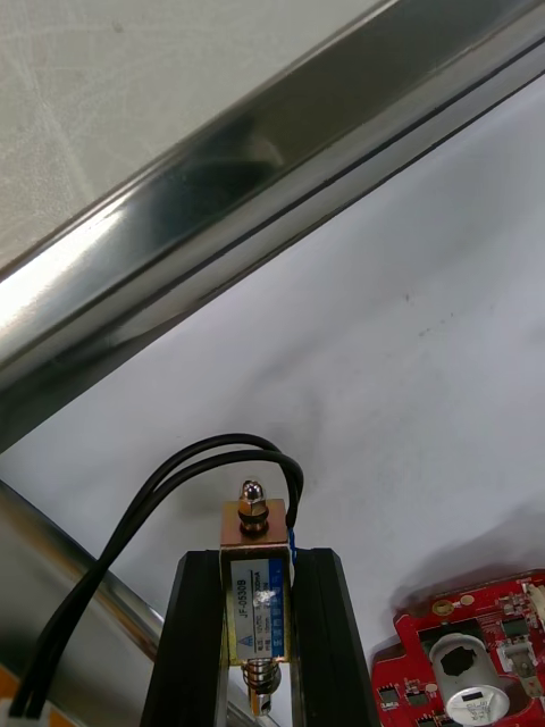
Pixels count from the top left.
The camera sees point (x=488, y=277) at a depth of 10.3 centimetres.
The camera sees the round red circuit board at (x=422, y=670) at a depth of 13.1 centimetres.
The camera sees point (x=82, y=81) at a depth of 8.6 centimetres.
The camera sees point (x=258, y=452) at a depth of 10.8 centimetres.
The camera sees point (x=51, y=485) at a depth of 10.7 centimetres.
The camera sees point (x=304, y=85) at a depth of 6.3 centimetres.
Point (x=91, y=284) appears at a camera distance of 6.8 centimetres.
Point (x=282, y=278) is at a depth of 9.9 centimetres.
